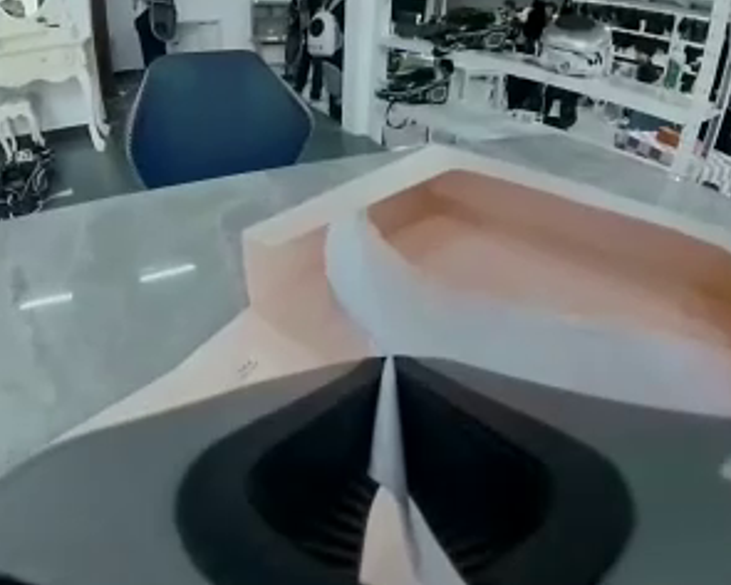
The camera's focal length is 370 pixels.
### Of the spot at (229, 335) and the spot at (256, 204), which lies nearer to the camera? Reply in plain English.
The spot at (229, 335) is in front.

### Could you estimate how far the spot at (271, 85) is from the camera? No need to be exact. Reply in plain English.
Roughly 82 centimetres.

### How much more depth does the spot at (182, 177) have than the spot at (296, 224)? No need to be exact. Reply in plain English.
The spot at (182, 177) is 56 centimetres farther back.

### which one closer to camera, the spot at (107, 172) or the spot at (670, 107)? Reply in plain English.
It looks like the spot at (670, 107) is nearer.

